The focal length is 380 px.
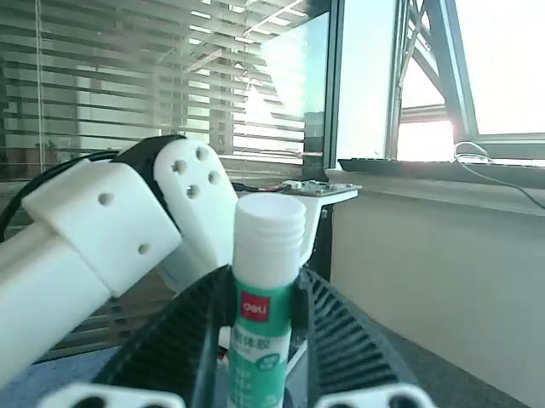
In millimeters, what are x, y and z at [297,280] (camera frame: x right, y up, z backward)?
(5, -23, -117)

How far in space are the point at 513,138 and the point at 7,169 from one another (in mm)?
923

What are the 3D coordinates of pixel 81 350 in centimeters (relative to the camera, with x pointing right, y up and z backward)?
(-33.3, -24.3, -63.9)

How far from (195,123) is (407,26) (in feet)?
1.86

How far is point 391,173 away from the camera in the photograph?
601mm

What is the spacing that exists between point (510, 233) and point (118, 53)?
620 millimetres

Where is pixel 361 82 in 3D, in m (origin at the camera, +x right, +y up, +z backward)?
(0.171, 0.263, -0.832)

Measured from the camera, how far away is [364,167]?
64.9cm

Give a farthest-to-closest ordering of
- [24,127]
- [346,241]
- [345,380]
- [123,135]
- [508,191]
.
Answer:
1. [346,241]
2. [123,135]
3. [24,127]
4. [508,191]
5. [345,380]

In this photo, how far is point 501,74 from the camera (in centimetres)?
81.7

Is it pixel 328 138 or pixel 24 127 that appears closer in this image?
pixel 24 127

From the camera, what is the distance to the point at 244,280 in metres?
0.11

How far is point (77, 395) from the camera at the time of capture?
0.07 metres

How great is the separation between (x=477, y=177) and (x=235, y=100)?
1.446 ft

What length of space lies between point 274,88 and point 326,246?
341 millimetres

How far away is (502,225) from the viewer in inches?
19.30

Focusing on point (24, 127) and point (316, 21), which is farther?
point (316, 21)

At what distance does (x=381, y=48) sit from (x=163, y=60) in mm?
480

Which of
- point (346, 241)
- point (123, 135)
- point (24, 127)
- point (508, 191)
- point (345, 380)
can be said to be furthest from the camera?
point (346, 241)

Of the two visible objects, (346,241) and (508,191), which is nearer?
(508,191)

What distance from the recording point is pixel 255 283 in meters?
0.11

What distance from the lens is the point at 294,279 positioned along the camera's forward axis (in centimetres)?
11.7

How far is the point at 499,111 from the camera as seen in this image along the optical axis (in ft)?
2.75
